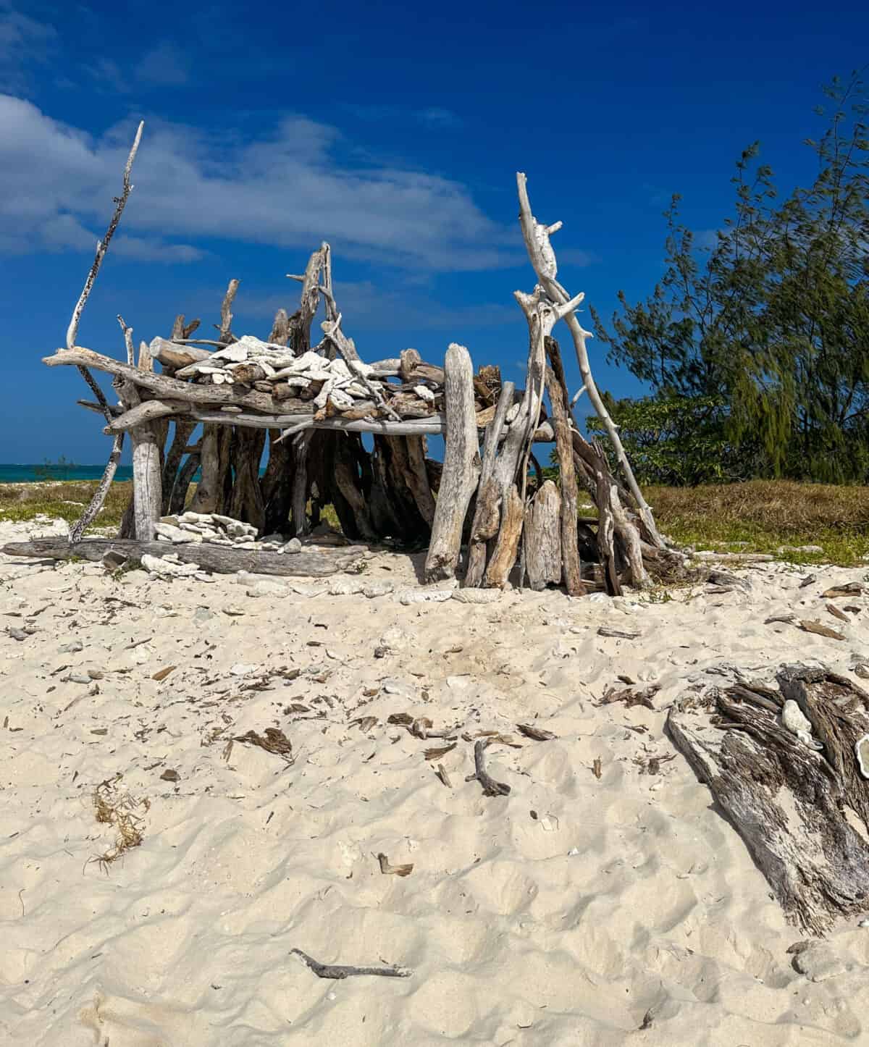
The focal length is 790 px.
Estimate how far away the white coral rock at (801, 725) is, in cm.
476.6
